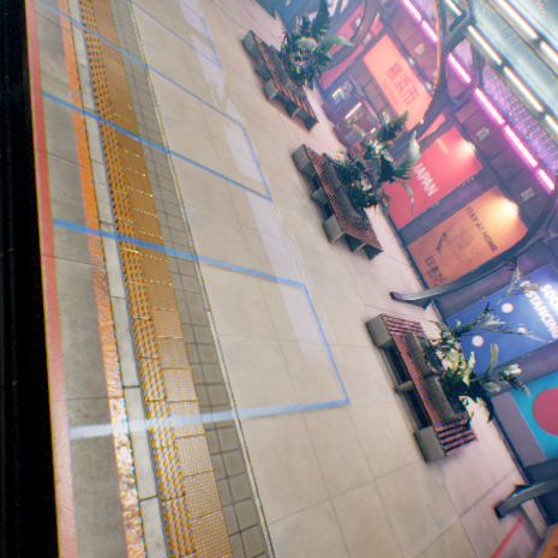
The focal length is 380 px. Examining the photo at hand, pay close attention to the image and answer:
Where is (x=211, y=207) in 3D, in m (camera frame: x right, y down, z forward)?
(-1.45, -1.54, 8.69)

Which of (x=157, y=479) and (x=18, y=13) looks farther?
(x=18, y=13)

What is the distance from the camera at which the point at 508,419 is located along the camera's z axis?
535 inches

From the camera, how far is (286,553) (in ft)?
16.5

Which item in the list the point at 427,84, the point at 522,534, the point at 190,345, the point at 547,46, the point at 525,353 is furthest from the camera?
the point at 427,84

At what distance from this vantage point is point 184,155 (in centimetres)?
910

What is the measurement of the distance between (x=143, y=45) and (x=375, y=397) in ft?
35.4

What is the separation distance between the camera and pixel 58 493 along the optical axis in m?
3.80

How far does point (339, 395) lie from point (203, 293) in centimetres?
361

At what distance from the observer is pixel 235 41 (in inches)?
674

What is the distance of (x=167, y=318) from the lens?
6.05m

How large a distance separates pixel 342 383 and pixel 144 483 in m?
4.98

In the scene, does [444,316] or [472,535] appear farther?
[444,316]

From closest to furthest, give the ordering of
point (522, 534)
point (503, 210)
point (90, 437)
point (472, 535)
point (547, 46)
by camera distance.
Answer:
point (90, 437), point (472, 535), point (547, 46), point (522, 534), point (503, 210)

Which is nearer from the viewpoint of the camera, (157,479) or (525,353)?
(157,479)

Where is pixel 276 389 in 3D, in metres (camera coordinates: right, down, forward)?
(-0.03, 2.01, 6.78)

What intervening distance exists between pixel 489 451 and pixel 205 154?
12734 millimetres

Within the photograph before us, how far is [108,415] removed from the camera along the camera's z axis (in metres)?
4.59

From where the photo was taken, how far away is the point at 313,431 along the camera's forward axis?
682 cm

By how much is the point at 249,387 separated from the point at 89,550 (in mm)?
3132

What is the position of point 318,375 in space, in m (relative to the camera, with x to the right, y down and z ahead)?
(0.84, 2.04, 7.91)

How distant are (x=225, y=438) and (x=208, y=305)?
2357 mm

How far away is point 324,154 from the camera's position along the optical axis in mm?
17026
